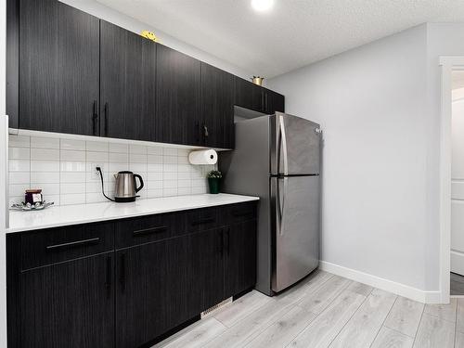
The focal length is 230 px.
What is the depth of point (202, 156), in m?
2.262
